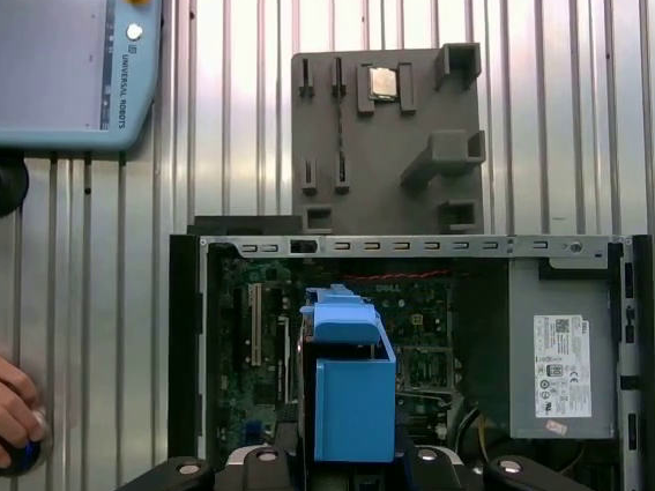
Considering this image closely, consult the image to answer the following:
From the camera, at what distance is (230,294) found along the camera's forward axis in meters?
0.49

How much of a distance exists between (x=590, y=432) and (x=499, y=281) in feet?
0.43

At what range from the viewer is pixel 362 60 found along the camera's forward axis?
1.692ft

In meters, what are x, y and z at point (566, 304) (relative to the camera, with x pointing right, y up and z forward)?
(0.184, -0.045, 0.358)

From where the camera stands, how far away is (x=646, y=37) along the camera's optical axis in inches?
21.30

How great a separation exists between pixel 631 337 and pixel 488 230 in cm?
20.0

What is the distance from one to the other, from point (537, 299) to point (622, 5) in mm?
409

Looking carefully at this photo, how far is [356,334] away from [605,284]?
0.32m

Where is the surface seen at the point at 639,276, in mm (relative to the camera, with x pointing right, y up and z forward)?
(233, -23, 348)

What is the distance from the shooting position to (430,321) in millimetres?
493

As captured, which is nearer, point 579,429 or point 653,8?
point 579,429

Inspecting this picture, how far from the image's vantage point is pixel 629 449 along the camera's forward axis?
1.126ft

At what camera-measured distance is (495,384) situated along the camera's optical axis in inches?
15.04

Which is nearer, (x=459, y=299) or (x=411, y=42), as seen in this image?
(x=459, y=299)

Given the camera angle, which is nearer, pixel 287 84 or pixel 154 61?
pixel 154 61

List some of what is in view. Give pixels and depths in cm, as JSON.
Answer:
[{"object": "control pendant", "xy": [46, 59], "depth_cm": 48.8}]

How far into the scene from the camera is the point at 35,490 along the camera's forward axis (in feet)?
1.62

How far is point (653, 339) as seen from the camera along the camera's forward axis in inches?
13.57
